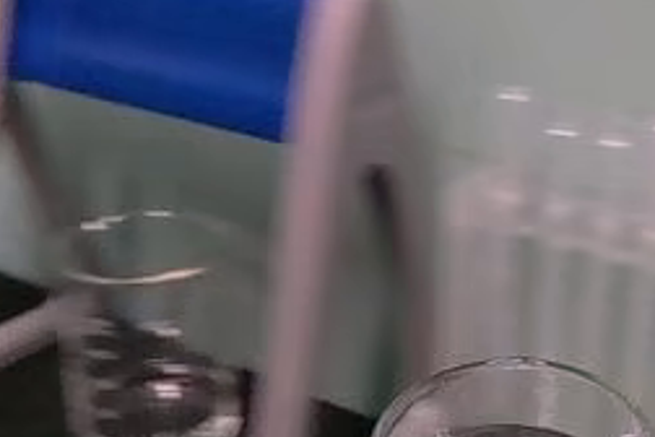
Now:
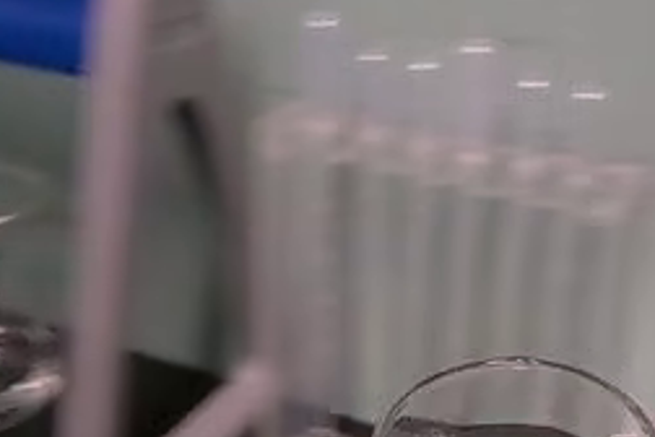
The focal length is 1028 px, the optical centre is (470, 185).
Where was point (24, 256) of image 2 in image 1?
[215, 305]
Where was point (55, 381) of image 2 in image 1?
[234, 423]
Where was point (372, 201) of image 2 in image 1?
[550, 268]
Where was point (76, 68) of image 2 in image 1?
[279, 134]
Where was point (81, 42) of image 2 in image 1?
[285, 108]
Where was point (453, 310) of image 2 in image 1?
[627, 381]
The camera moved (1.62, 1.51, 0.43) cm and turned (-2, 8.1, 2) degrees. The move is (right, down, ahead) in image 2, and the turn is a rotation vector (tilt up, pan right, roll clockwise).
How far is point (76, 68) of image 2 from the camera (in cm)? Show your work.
In image 1: (279, 134)
Lens distortion: small
Corrected for the turn = (279, 134) rotated by (2, -8.1, -2) degrees = (121, 105)
Parallax in x = 121 − 76 = 45 px
Pixels from centre = 121 − 470 = -349 px
Depth = (focal length × move right − pixels from centre × move ahead) / parallax = (1028 × 1.62 − (-349) × 0.43) / 45 = (1665.36 − (-150.07)) / 45 = 1815.43 / 45 = 40.3 cm
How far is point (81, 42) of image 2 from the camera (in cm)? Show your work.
In image 1: (285, 108)
Lens distortion: small
Corrected for the turn = (285, 108) rotated by (2, -8.1, -2) degrees = (126, 78)
Parallax in x = 126 − 81 = 45 px
Pixels from centre = 126 − 470 = -344 px
Depth = (focal length × move right − pixels from centre × move ahead) / parallax = (1028 × 1.62 − (-344) × 0.43) / 45 = (1665.36 − (-147.92)) / 45 = 1813.28 / 45 = 40.3 cm
